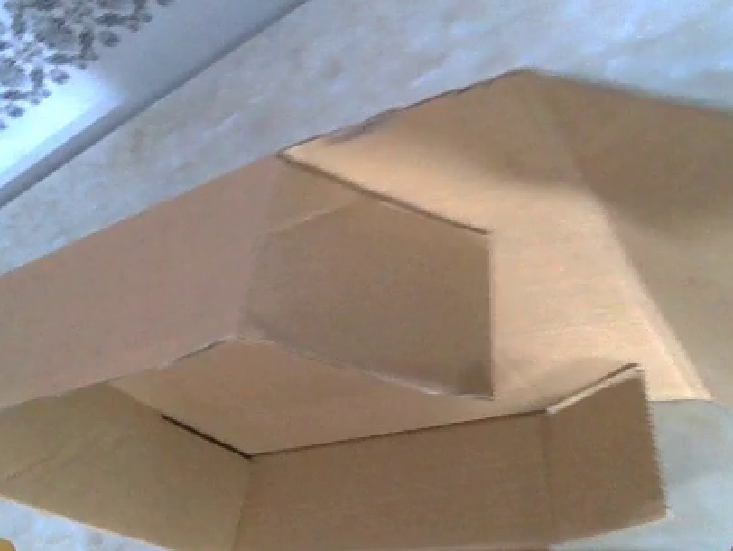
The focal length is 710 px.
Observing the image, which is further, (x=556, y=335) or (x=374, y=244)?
(x=556, y=335)

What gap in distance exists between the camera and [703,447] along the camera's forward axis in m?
0.221

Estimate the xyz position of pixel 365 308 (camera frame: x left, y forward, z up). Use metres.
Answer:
(0.000, 0.143, -0.007)

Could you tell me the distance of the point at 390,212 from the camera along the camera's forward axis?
161 millimetres

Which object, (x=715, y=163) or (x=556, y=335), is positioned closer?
(x=715, y=163)

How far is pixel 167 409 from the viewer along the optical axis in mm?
283

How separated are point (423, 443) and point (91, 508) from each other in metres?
0.126

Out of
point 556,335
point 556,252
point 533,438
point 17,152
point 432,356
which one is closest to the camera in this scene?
point 432,356

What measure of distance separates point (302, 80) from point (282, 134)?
0.040 metres

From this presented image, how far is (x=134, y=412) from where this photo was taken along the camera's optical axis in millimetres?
275

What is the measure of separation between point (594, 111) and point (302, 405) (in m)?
0.172

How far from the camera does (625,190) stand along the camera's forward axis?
5.39 inches

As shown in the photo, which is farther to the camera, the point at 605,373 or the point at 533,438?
the point at 533,438

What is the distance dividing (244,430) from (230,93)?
27.6 cm

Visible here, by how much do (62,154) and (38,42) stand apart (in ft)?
0.351

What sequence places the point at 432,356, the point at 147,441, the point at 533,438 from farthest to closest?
1. the point at 147,441
2. the point at 533,438
3. the point at 432,356

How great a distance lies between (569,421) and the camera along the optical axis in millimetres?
243

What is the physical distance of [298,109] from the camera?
0.435 metres

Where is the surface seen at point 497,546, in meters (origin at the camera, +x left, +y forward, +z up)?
(-0.046, 0.244, -0.095)

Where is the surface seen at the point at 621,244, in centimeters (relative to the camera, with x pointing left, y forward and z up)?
(-5.7, 15.9, 0.7)

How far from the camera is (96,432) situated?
259 mm

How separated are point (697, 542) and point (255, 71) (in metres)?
0.392

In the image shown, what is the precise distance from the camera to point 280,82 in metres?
0.461
